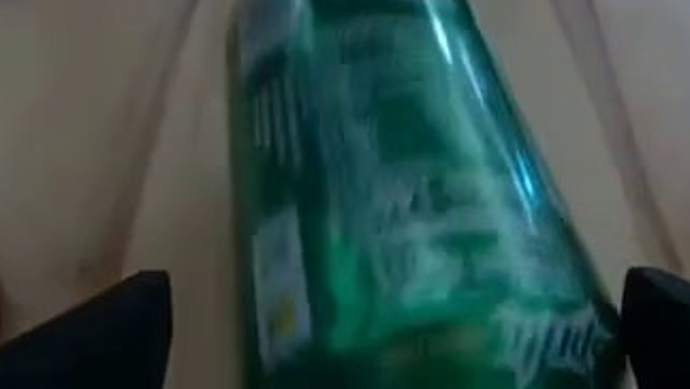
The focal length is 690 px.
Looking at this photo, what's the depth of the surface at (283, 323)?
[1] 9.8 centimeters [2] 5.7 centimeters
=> 1
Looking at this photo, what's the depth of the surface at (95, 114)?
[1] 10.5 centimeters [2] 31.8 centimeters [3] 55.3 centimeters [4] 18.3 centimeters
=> 4
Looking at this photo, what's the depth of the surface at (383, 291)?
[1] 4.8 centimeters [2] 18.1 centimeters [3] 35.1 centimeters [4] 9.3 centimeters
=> 4
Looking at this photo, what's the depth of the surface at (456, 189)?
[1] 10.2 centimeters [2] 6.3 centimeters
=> 1
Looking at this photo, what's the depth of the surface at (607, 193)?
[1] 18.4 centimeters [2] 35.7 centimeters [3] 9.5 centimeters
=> 1
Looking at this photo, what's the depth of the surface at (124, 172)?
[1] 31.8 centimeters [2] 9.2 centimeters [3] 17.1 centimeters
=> 3
